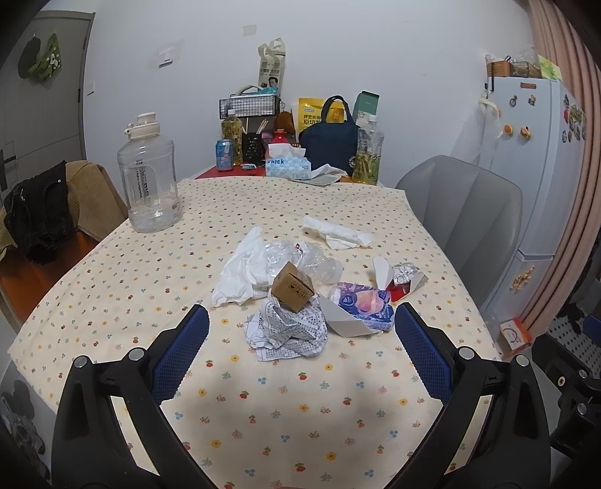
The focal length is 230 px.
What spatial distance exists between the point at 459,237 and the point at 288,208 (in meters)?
0.55

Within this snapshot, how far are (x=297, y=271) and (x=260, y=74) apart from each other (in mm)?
990

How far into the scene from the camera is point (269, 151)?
26.48 inches

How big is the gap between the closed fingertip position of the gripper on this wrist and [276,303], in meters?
0.07

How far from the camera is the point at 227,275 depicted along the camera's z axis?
0.27m

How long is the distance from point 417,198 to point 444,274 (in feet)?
1.56

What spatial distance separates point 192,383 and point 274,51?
1160 mm

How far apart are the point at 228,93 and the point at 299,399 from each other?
3.928 feet

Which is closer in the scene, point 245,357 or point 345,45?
point 245,357

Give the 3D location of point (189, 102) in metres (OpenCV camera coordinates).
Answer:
(-0.574, -0.715, 0.939)

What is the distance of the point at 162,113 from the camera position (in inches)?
37.72

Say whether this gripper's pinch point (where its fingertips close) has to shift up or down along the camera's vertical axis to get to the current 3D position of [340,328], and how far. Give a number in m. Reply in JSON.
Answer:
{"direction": "down", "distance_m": 0.051}

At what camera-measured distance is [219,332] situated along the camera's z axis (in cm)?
21.9

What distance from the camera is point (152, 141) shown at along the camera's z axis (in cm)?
32.9

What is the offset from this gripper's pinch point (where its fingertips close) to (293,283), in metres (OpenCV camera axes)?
(-0.006, 0.002, 0.071)

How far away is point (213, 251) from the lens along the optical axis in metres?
0.34

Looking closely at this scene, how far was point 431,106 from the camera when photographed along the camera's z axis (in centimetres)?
90.5

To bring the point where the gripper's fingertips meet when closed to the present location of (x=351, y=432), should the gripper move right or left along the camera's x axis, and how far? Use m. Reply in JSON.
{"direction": "right", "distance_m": 0.041}

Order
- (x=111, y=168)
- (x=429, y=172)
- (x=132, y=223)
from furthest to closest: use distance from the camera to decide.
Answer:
(x=111, y=168) → (x=429, y=172) → (x=132, y=223)

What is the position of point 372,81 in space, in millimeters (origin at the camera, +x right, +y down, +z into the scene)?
(349, -764, 880)

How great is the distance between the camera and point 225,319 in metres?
0.23

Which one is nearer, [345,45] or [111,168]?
[345,45]

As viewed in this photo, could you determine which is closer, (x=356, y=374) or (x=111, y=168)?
(x=356, y=374)

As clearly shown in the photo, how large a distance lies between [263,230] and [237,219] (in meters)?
0.07

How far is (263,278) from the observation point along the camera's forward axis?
251 mm

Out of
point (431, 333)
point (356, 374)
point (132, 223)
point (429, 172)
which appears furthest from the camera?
point (429, 172)

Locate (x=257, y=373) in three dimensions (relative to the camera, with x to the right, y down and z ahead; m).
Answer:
(-0.038, 0.119, 0.182)
